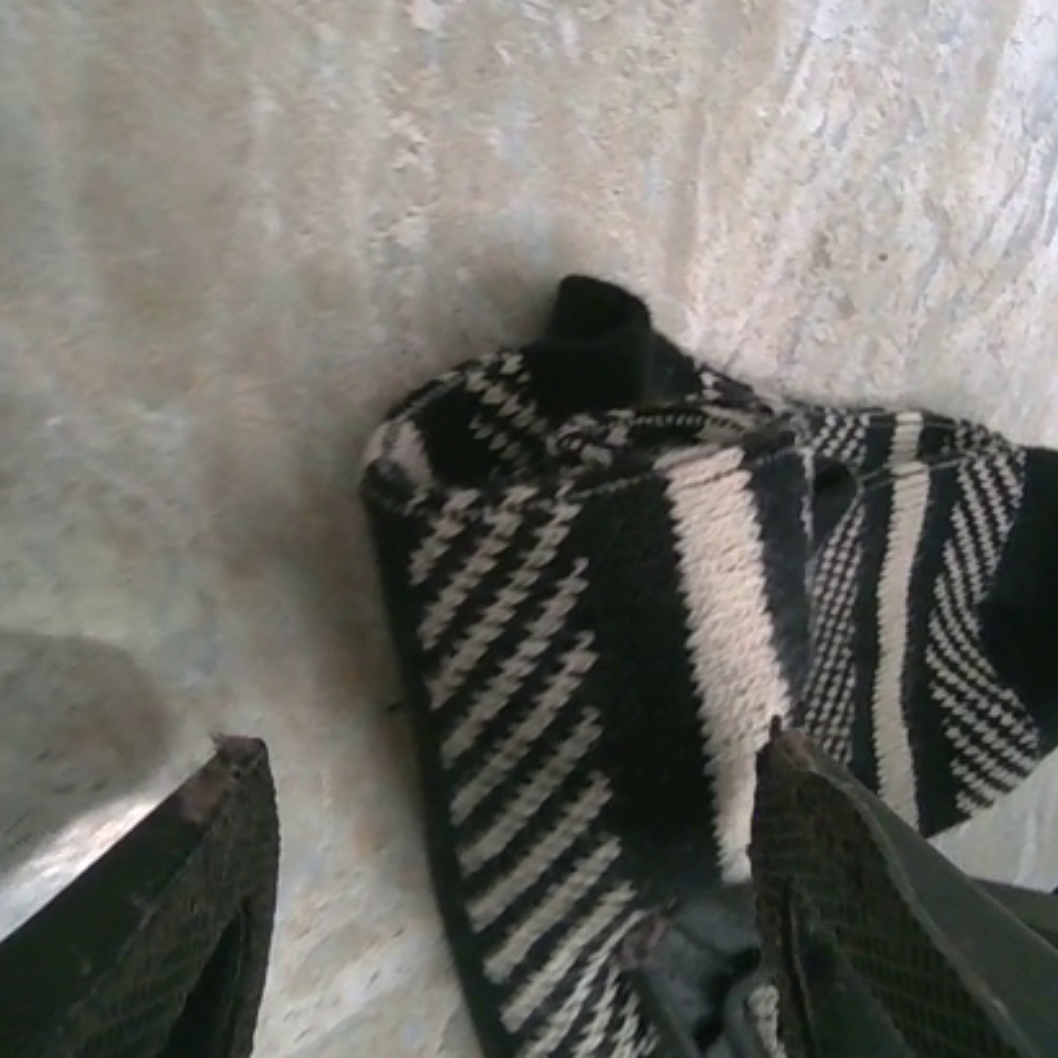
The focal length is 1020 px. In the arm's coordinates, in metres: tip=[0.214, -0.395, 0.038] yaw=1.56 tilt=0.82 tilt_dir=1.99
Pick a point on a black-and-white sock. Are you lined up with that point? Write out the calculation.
Black-and-white sock: pixel (713, 594)
Spot straight below the gripper: (331, 697)
Gap right in the picture ≈ 0.025 m
Gap up in the picture ≈ 0.014 m
Picture right, in the arm's axes = (cos(yaw), sin(yaw)) = (cos(1.56), sin(1.56)) = (0.011, 1.000)
Picture up, in the arm's axes = (-sin(yaw), cos(yaw)) = (-1.000, 0.011)
Move = gap right × picture right + gap up × picture up = 0.025 × (0.011, 1.000) + 0.014 × (-1.000, 0.011) = (-0.014, 0.025) m
New position = tip + move = (0.214, -0.395) + (-0.014, 0.025) = (0.200, -0.370) m
Length of the move = √((-0.014)² + 0.025²) = 0.029 m
Lined up (within 0.02 m)? 0.029 ≥ 0.02, so no
